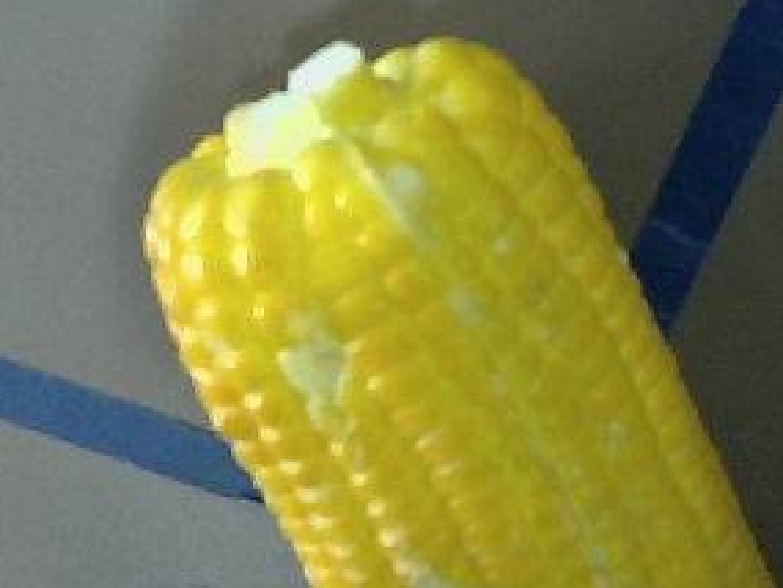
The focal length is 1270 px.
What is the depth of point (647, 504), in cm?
14.3
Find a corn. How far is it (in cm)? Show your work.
Location: (487, 454)
Opposite edges: (301, 562), (683, 387)
Apparent size = √((683 - 301)² + (562 - 387)²) = 420 px
Actual size ≈ 4.8 cm
Depth = focal length × actual size / apparent size = 1270 × 4.8 / 420 = 14.5 cm
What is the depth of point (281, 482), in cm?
13.9
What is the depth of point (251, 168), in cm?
13.4
